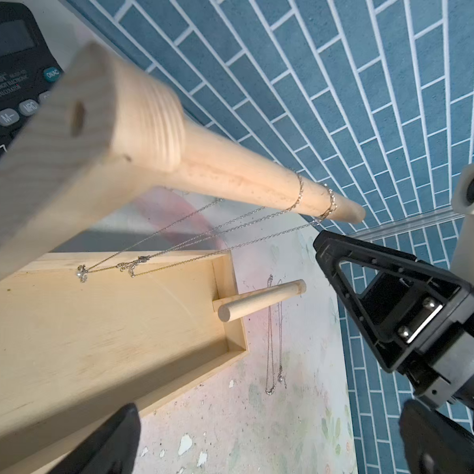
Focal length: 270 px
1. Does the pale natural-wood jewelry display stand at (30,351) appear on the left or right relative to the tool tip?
Should be left.
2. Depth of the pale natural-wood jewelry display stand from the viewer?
Maybe 21.7 cm.
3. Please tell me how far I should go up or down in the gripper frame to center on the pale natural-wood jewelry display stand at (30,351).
Move 7.6 cm down.
